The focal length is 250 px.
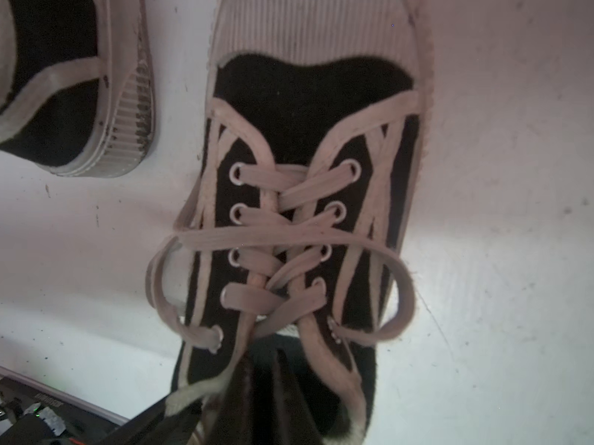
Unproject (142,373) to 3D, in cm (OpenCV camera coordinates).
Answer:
(-15.2, 13.8, 22.6)

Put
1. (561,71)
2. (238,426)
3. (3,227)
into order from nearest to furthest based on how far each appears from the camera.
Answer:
(238,426) → (561,71) → (3,227)

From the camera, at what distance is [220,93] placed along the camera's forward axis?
0.360 feet

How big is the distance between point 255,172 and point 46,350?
1.143 ft

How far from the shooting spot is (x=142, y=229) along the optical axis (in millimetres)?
181

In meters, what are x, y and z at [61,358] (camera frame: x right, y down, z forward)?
(-0.267, 0.144, 0.250)

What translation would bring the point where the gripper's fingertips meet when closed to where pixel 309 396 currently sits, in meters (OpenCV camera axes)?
(0.016, 0.015, 0.007)

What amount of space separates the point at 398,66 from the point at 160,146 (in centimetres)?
14.3

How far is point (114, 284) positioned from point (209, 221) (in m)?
0.163

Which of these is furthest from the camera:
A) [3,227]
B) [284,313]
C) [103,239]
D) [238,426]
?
[3,227]

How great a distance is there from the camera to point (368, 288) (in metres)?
0.111

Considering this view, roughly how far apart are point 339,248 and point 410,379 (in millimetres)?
119

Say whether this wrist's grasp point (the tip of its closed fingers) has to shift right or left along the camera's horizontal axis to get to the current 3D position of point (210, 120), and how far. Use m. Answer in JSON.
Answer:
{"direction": "left", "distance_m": 0.029}

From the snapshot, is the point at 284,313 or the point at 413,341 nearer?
the point at 284,313

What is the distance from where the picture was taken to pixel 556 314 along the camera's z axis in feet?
0.473

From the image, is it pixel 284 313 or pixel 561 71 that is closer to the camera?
pixel 284 313

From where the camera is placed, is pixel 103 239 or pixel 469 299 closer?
pixel 469 299

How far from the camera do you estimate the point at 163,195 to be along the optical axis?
169 millimetres

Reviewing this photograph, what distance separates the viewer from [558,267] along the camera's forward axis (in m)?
0.138

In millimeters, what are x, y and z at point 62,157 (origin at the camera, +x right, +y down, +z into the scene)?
(-126, -33, 119)

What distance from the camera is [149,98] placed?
0.144m

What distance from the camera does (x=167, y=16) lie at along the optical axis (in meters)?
0.136

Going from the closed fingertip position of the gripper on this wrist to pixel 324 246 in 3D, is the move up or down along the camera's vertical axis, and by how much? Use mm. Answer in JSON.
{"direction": "up", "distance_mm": 41}

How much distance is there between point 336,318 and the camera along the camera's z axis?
0.104 metres

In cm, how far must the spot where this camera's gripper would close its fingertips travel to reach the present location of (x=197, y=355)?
3.7

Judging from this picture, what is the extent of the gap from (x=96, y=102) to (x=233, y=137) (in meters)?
0.080

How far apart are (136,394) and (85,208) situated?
183mm
